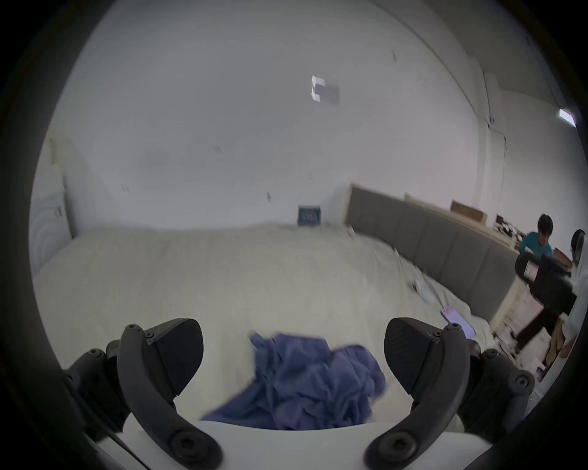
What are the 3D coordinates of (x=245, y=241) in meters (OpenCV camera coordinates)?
(-0.271, 0.033, 0.931)

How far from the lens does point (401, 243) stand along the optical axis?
805 mm

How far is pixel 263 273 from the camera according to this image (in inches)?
26.18

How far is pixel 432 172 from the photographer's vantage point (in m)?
1.66

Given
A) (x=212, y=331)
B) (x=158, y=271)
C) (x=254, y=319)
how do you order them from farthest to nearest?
(x=158, y=271) → (x=254, y=319) → (x=212, y=331)

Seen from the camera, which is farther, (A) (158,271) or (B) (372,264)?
(B) (372,264)

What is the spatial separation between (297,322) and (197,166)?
0.99 meters

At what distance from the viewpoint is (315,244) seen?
983 millimetres

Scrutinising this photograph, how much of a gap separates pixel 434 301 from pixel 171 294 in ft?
3.18

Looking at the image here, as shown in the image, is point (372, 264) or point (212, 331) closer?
point (212, 331)

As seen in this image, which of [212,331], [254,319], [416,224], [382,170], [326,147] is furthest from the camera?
[382,170]

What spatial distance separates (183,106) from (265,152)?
2.035ft

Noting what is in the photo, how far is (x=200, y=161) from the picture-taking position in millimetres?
881

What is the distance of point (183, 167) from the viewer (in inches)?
33.58

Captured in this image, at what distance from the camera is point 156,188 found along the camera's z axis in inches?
32.47

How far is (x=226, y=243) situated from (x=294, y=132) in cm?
81.6

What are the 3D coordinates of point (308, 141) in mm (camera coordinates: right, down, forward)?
(94, -640, 1068)

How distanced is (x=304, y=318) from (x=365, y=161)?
129.7 centimetres

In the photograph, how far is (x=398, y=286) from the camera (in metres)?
0.63

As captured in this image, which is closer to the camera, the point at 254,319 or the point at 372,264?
the point at 254,319

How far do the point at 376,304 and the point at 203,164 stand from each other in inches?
44.25

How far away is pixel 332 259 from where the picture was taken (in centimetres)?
82.1

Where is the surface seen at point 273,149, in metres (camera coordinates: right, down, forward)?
(-0.138, -0.550, 1.012)
